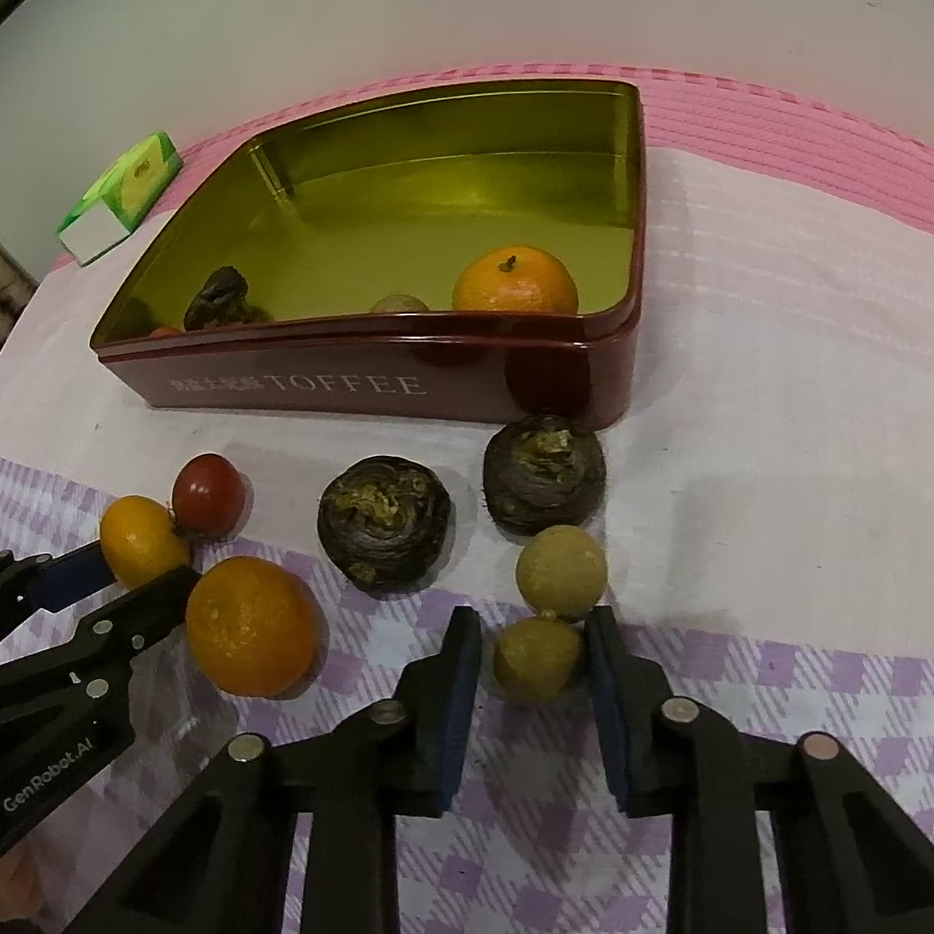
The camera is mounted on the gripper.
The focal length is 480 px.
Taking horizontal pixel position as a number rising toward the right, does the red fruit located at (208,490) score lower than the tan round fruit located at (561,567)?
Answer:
Yes
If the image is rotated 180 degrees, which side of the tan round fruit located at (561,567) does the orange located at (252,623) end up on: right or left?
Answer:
Right
